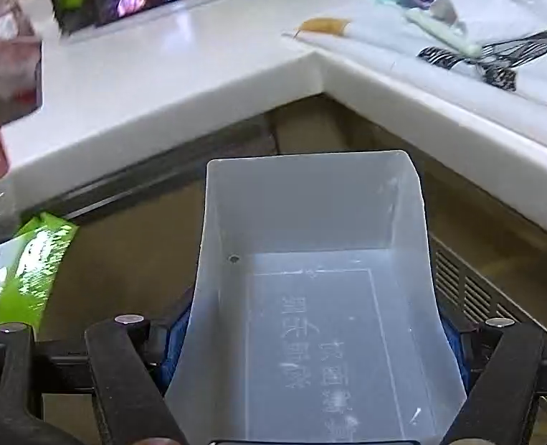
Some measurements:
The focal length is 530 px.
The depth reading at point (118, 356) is 8.4 centimeters.
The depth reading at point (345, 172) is 15.4 centimeters.
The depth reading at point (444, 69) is 30.6 centimeters.
